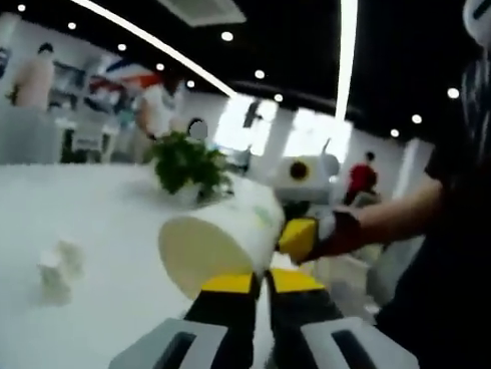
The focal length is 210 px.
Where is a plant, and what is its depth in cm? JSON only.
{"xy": [184, 159], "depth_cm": 79.2}
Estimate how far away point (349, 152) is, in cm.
505.2
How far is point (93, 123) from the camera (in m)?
2.188
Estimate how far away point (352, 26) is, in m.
1.503
